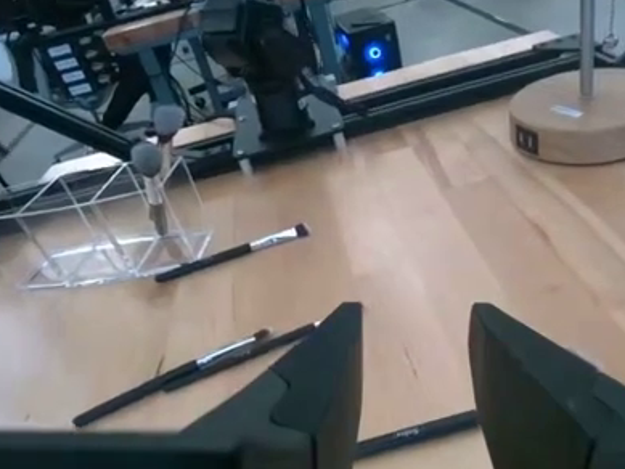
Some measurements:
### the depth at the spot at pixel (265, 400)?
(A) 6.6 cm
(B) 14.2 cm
(A)

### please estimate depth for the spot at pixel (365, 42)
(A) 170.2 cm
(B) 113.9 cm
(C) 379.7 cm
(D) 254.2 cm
(D)

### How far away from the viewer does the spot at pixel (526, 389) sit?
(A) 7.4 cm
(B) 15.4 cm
(A)

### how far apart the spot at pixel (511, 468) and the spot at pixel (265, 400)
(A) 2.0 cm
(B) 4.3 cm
(B)

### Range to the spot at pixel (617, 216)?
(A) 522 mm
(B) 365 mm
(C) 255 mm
(B)

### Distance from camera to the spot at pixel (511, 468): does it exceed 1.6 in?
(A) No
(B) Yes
(B)

